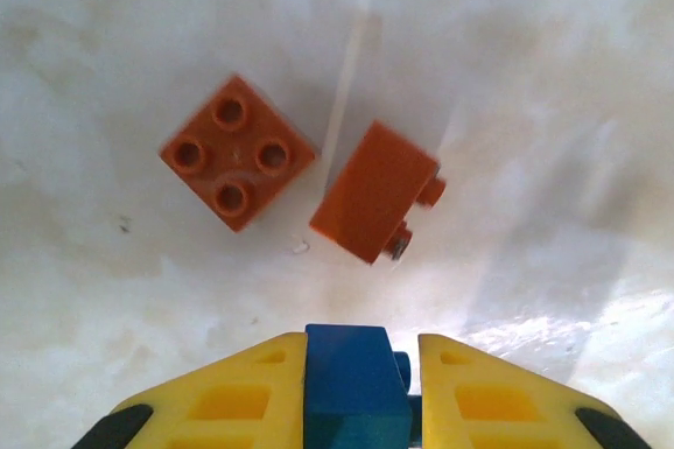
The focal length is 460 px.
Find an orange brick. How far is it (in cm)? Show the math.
Pixel: (238, 152)
Opposite edges: (197, 113), (278, 194)
Apparent size = √((278 − 197)² + (194 − 113)²) = 115 px
Actual size ≈ 3.1 cm
Distance = focal length × actual size ÷ apparent size = 460 × 3.1 ÷ 115 = 12.4 cm
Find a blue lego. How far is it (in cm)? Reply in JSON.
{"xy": [357, 408], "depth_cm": 7.9}
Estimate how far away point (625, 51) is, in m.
0.139
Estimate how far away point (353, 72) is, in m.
0.142
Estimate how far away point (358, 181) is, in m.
0.113
